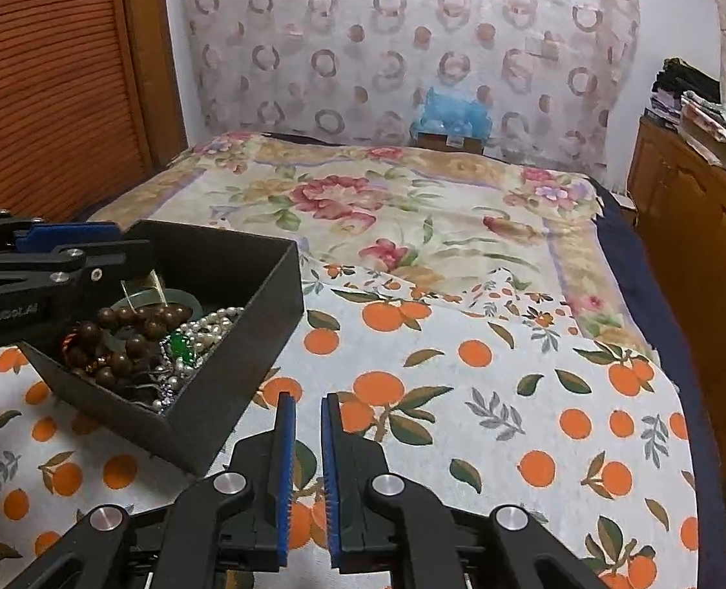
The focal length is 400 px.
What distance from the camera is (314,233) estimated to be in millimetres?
880

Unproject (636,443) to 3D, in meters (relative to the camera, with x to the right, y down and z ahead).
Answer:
(0.164, 0.083, 0.181)

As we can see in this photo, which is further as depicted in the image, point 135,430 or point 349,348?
point 349,348

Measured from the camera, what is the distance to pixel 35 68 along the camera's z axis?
2.085 ft

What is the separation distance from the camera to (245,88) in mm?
1900

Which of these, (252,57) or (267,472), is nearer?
(267,472)

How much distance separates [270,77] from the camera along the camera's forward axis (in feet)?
6.04

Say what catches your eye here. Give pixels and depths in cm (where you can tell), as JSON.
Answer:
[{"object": "slatted wooden door", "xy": [19, 35], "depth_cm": 54.1}, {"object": "gold ring", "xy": [145, 284]}, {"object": "orange-print cloth", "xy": [503, 421], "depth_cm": 19.8}, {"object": "black open box", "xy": [245, 325], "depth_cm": 18.1}]

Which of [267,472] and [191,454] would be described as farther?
[191,454]

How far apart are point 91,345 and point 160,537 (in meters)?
0.19

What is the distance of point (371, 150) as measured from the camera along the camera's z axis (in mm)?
1284

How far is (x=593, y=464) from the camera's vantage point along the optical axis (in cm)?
17.4

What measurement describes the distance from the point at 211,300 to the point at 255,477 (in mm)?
197

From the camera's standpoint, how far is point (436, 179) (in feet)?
3.78

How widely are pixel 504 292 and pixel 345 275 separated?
0.28m

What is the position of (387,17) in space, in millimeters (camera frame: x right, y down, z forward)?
(162, -1314, 1563)

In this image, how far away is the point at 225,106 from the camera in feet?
6.51

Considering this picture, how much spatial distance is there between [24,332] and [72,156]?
1126mm
